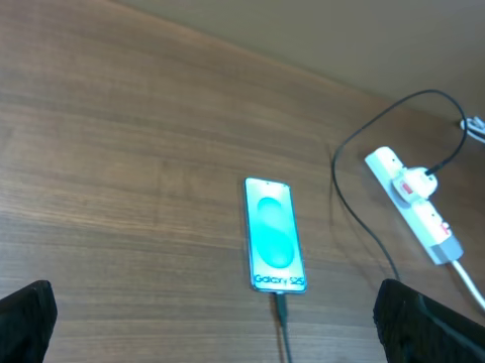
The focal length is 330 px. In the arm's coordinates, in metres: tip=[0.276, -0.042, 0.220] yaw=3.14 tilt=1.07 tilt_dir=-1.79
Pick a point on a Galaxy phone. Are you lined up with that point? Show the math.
Galaxy phone: at (278, 273)
Going straight down, the gripper lands at: (110, 357)
Gap right in the picture ~ 0.174 m
Gap up in the picture ~ 0.093 m
Picture right, in the arm's axes = (cos(yaw), sin(yaw)) = (cos(3.14), sin(3.14)) = (-1.000, 0.002)
Picture up, in the arm's axes = (-sin(yaw), cos(yaw)) = (-0.002, -1.000)
Move = gap right * picture right + gap up * picture up = 0.174 * (-1.000, 0.002) + 0.093 * (-0.002, -1.000) = (-0.174, -0.093) m
Target = tip + move = (0.276, -0.042) + (-0.174, -0.093) = (0.102, -0.135) m
Length of the move = sqrt((-0.174)**2 + (-0.093)**2) = 0.197 m
Lined up (within 0.02 m)? 0.197 >= 0.02, so no
